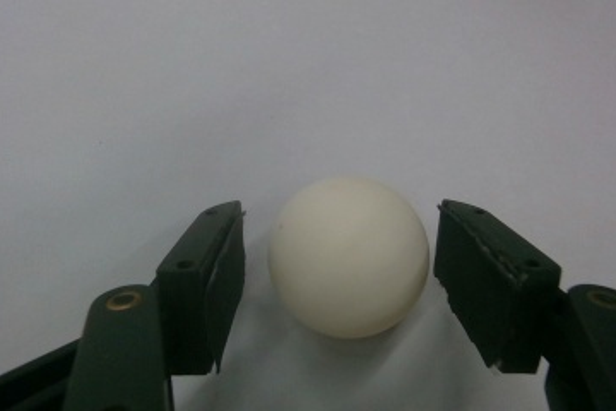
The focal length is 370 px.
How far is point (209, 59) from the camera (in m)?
0.157
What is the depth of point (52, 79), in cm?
14.4
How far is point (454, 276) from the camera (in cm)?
8.7
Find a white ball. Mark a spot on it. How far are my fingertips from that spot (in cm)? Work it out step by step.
Where the fingertips would meet: pixel (336, 230), depth ≈ 11.4 cm
White ball: pixel (348, 244), depth ≈ 7.9 cm
Ahead = object depth − fingertip depth = 7.9 − 11.4 = -3.5 cm
Right of the fingertips ≈ 0.0 cm
Down from the fingertips ≈ 0.1 cm
Straight-line distance = √(ahead² + right² + down²) = √((-3.5)² + 0.0² + 0.1²) = 3.5 cm
